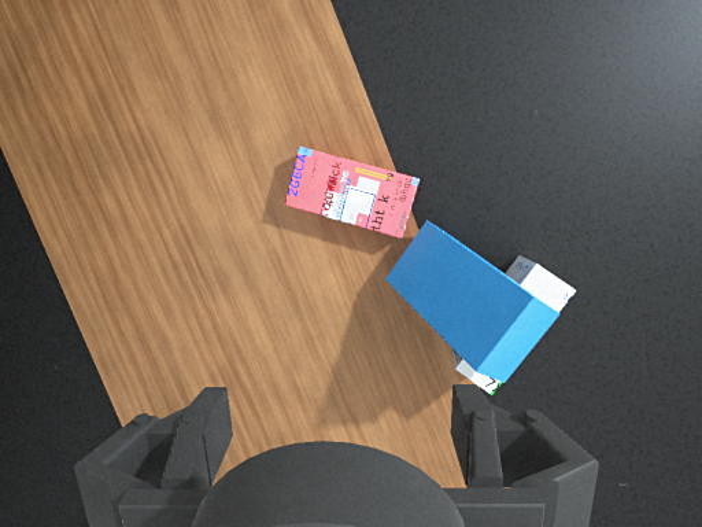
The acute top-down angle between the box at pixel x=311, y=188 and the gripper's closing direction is 17 deg.
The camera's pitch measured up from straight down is 11 deg.
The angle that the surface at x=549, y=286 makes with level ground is 0 deg.
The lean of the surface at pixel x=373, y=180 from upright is 90 deg.
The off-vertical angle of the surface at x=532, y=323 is 48 deg.
